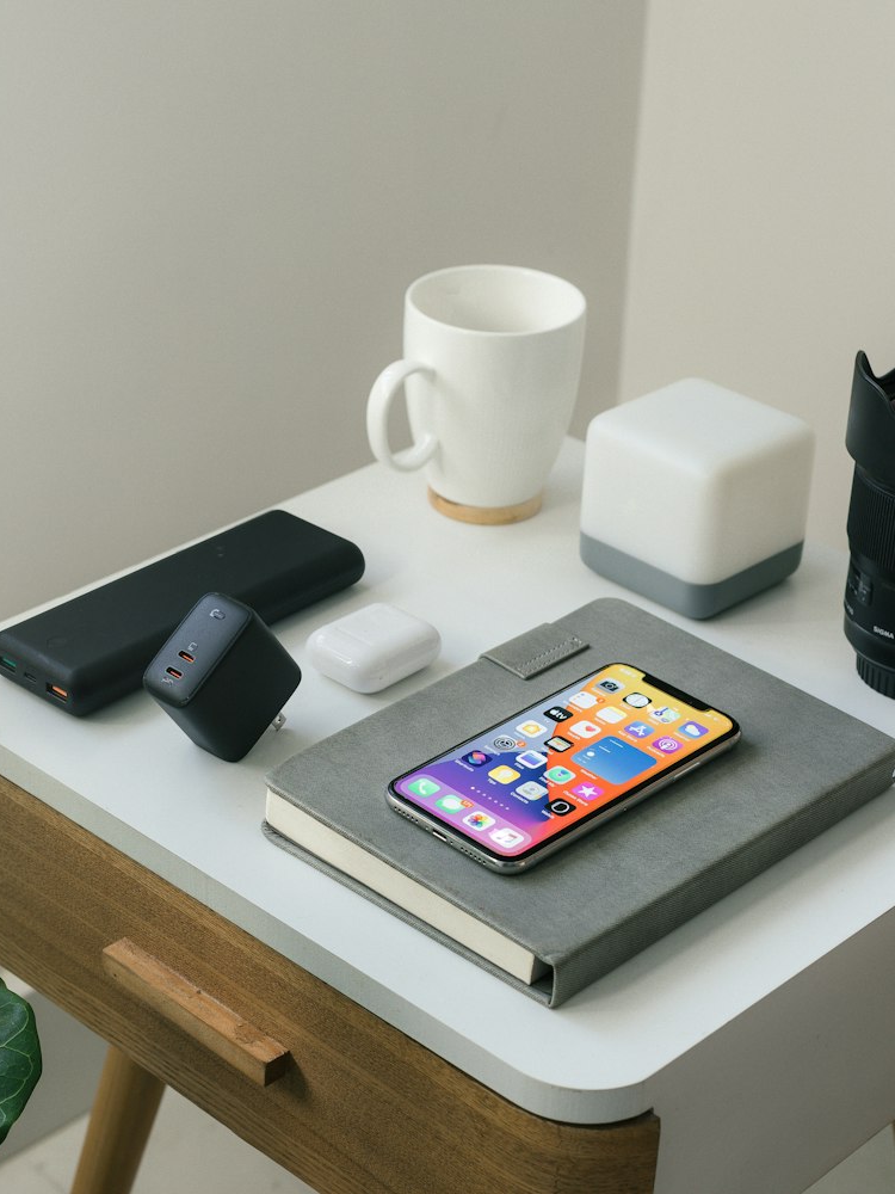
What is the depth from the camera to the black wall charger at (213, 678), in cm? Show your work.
Edge pixels: (267, 627), (179, 727)
Real size across the line of sight ~ 5.9 cm
Size in pixels = sqrt((267 - 179)**2 + (727 - 627)**2) = 133 px
Focal length ~ 2960 px
Depth = focal length * real size / size in pixels = 2960 * 5.9 / 133 = 131.3 cm
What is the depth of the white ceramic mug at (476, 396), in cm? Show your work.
Edge pixels: (481, 264), (481, 525)
Real size across the line of sight ~ 12.9 cm
Size in pixels = 525 - 264 = 261 px
Depth = focal length * real size / size in pixels = 2960 * 12.9 / 261 = 146.3 cm
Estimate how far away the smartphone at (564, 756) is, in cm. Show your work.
Edge pixels: (389, 802), (739, 729)
Real size across the line of sight ~ 15.4 cm
Size in pixels = sqrt((739 - 389)**2 + (802 - 729)**2) = 358 px
Depth = focal length * real size / size in pixels = 2960 * 15.4 / 358 = 127.3 cm
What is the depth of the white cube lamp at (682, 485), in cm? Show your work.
Edge pixels: (695, 380), (695, 620)
Real size across the line of sight ~ 11.4 cm
Size in pixels = 620 - 380 = 240 px
Depth = focal length * real size / size in pixels = 2960 * 11.4 / 240 = 140.6 cm
